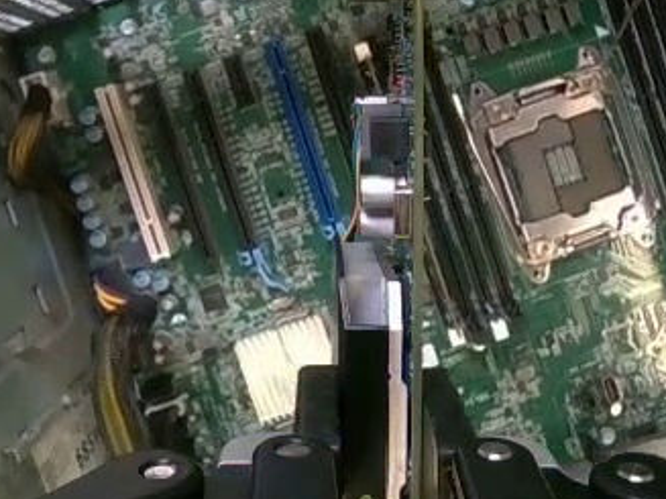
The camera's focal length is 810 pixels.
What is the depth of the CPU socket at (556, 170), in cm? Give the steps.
Actual size ≈ 8.2 cm
Endpoints: (529, 86), (582, 246)
Size in pixels = √((582 - 529)² + (246 - 86)²) = 169 px
Distance = focal length × actual size / size in pixels = 810 × 8.2 / 169 = 39.3 cm
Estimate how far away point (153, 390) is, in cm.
38.5
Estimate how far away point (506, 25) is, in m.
0.381
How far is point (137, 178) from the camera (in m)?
0.375
